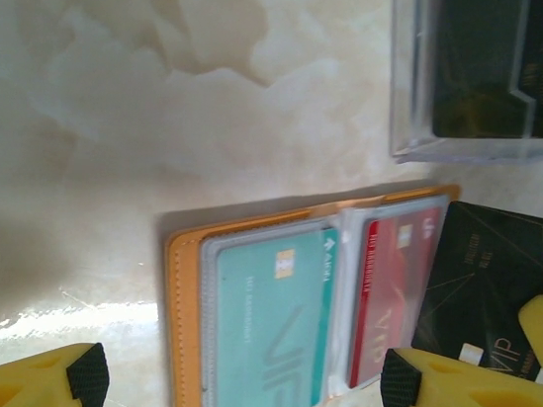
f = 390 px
I want a half-size crop that excludes the red card at (x=401, y=242). Which half do I discard, right or left?
=> right
On which side of the black card at (x=499, y=259), right or left as the camera sees it, should a brace go so it doesn't tip when the gripper pulls it sideways?
=> left
If the gripper slid straight sideways into the red card at (x=401, y=242), which side of the red card at (x=401, y=242), as the camera sees it, would take the hit, right or left?
=> left
Reading the picture like a line of English text, which of the teal card at (x=275, y=284) or the black card at (x=499, y=259) would you reach last?
=> the black card
